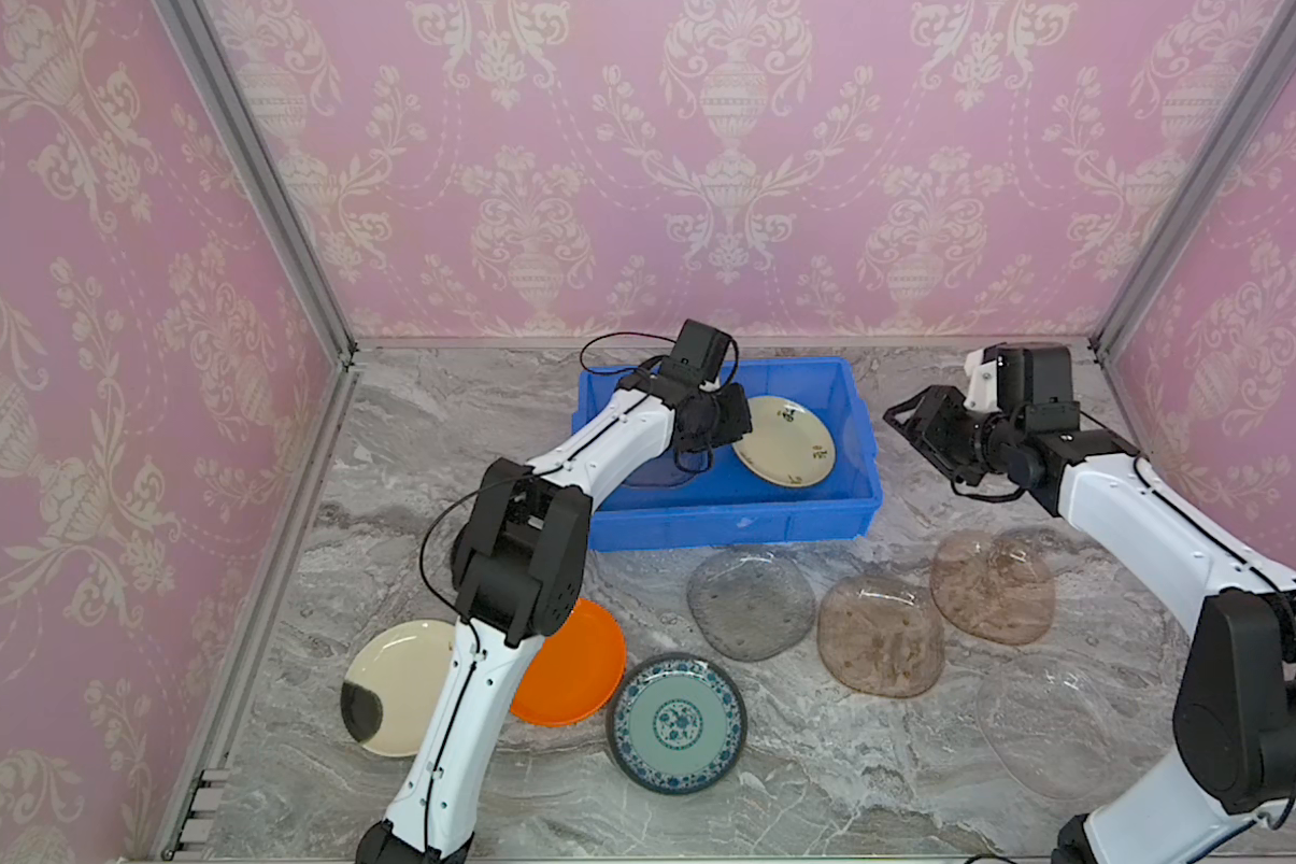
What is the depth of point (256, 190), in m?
1.02
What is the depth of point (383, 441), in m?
1.12
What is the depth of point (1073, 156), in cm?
102.3
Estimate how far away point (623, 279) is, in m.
1.18
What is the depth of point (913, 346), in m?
1.24
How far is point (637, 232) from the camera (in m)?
1.11
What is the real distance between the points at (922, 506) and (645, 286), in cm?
50.4
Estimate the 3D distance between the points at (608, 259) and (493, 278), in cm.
17.4
